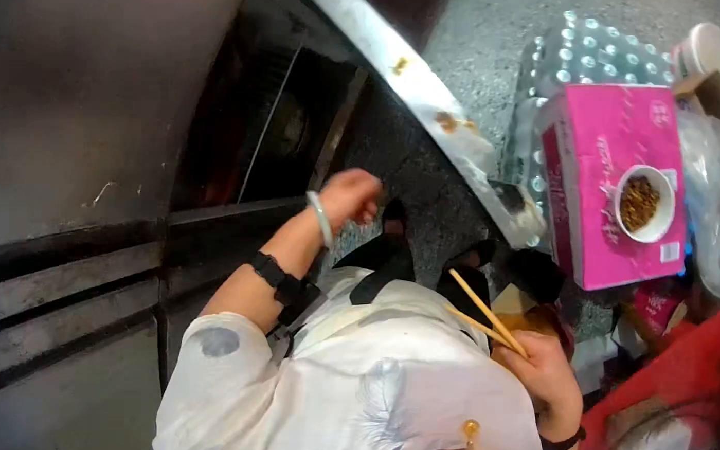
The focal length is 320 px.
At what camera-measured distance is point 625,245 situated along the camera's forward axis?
388 millimetres

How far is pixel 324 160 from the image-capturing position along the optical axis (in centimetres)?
111.3

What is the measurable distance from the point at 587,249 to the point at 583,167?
133 millimetres

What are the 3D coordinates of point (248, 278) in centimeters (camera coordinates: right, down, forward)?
(-12.6, 6.0, 34.0)

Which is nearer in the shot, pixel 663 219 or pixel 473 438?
pixel 473 438

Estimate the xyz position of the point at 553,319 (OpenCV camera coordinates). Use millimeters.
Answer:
(646, 334, 902)

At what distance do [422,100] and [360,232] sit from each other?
937mm

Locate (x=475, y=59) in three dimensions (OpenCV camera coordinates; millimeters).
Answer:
(418, -626, 1021)

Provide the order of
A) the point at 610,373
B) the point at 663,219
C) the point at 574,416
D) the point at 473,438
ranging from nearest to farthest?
the point at 473,438 < the point at 574,416 < the point at 663,219 < the point at 610,373

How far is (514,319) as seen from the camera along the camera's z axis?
0.87m

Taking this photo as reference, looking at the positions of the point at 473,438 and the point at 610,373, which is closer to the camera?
the point at 473,438

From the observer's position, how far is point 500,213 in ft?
1.05

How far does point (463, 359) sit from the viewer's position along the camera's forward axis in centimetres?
25.9

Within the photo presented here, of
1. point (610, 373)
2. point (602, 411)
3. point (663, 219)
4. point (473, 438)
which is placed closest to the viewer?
point (473, 438)

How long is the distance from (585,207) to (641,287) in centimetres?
87.5

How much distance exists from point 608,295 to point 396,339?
1.20m

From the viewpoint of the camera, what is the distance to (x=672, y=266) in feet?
1.19

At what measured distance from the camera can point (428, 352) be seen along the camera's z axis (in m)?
0.25

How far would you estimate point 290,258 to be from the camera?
0.37 m

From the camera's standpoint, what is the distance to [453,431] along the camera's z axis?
7.71 inches

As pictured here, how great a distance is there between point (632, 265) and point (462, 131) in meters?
0.39

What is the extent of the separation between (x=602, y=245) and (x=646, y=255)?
10.1 cm
